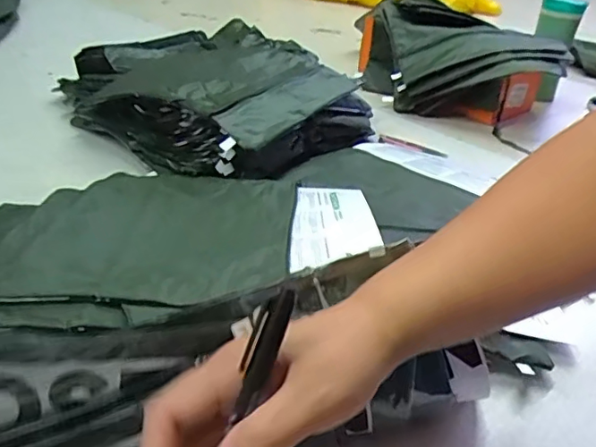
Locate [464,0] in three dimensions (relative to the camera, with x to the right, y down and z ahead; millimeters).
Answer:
(620, -834, 2066)

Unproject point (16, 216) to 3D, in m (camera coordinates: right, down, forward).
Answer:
(-0.270, -0.006, 0.531)

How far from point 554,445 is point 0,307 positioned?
398 mm

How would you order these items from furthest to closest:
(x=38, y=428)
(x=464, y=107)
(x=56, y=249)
(x=464, y=107), (x=56, y=249), (x=38, y=428)

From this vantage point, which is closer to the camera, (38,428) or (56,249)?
(38,428)

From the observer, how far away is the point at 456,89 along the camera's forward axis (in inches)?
37.08

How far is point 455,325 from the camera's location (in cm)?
29.5

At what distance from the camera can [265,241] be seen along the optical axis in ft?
1.51

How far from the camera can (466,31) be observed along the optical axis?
980 mm

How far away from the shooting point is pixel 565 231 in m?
0.30

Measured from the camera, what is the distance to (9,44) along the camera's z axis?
3.323 ft

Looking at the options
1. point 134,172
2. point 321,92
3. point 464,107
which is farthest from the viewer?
point 464,107

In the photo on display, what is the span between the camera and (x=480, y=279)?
298 millimetres

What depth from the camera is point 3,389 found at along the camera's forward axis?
269 millimetres

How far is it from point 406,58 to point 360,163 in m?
0.35

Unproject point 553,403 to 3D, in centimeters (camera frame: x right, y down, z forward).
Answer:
(19.5, 13.8, 42.2)

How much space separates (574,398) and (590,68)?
117.0 centimetres

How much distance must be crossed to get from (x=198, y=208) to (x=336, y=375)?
12.54 inches

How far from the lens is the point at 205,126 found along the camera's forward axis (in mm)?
632

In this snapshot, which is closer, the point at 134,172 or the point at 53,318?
the point at 53,318

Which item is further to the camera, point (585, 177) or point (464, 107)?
point (464, 107)

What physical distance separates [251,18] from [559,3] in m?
0.82

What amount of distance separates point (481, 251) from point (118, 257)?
273 millimetres
